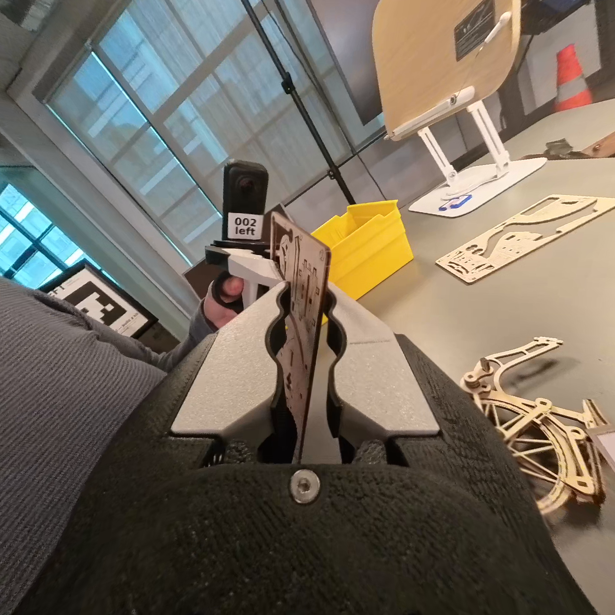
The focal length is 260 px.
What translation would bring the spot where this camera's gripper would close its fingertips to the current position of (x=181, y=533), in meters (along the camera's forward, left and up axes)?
(-0.109, 0.021, -0.052)

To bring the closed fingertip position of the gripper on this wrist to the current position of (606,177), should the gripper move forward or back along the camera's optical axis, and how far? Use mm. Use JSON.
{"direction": "forward", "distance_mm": 160}

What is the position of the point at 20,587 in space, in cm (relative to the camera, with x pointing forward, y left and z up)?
(14.4, 16.1, -15.7)

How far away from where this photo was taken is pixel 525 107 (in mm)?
1996

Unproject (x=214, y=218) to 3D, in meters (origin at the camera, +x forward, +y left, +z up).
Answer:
(2.971, 1.072, 1.024)

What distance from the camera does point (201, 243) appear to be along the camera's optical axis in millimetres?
3108

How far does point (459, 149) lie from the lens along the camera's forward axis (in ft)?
8.128

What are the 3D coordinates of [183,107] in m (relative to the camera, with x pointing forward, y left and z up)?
(2.477, 1.189, 1.924)

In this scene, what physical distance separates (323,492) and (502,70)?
1.654 feet

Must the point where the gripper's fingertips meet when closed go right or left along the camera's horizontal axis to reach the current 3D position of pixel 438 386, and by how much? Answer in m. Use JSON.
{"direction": "right", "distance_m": 0.039}

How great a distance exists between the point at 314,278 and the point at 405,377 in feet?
0.206

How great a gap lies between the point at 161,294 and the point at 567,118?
132.20 inches

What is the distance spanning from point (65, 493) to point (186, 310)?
328.9 cm

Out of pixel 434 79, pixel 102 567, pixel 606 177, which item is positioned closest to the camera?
pixel 102 567

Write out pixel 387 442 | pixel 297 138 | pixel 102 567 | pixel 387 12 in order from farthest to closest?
pixel 297 138 → pixel 387 12 → pixel 387 442 → pixel 102 567

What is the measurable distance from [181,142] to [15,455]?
321.0 centimetres

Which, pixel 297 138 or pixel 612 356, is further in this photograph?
pixel 297 138

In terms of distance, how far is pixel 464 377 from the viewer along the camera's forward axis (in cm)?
19.1

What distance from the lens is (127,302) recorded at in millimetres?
945

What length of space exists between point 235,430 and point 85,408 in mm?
240

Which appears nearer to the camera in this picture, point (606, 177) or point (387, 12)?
point (606, 177)

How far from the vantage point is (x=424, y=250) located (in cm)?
44.0

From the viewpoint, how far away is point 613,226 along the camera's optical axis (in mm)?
252

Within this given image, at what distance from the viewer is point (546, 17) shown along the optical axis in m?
0.999

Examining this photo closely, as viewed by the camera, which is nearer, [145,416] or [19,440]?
[145,416]

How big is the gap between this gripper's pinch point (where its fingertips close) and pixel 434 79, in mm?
510

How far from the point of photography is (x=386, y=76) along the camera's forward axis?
1.813ft
